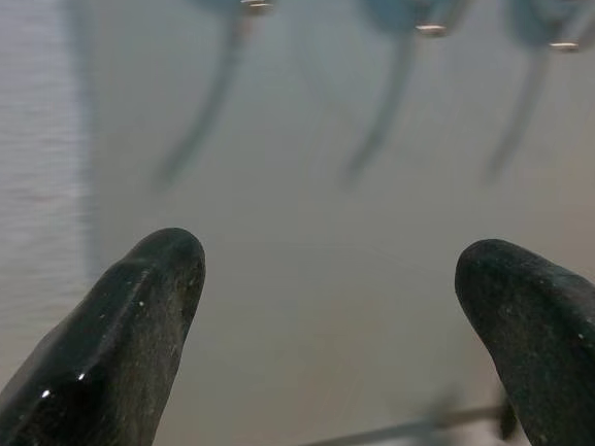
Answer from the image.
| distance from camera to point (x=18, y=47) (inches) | 4.5 |
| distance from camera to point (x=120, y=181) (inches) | 5.0 |
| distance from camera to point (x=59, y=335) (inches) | 2.4 |
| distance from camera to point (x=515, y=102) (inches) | 6.0 |
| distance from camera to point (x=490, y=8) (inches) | 5.5 |
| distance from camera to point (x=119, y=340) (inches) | 2.5 |
